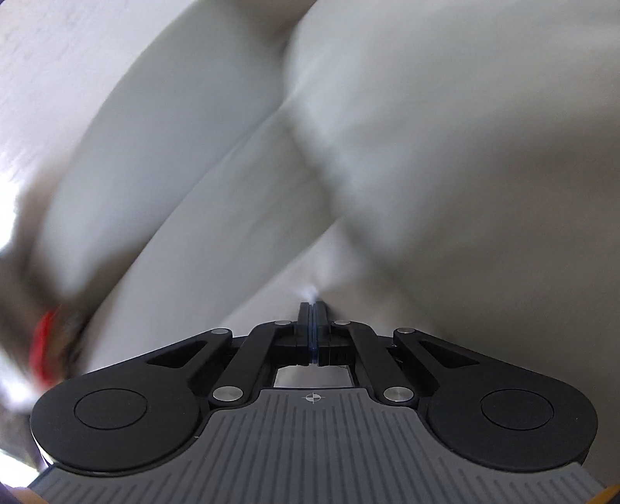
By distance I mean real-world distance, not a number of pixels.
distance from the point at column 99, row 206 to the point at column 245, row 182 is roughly 0.364 m
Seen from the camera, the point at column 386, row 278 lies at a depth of 0.149 m.
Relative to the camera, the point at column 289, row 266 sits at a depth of 0.202 m.
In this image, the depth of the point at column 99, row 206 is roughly 0.436 m.
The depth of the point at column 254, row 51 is 0.324 m.
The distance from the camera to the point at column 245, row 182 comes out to 0.306 m.
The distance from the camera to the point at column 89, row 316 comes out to 0.578 m.
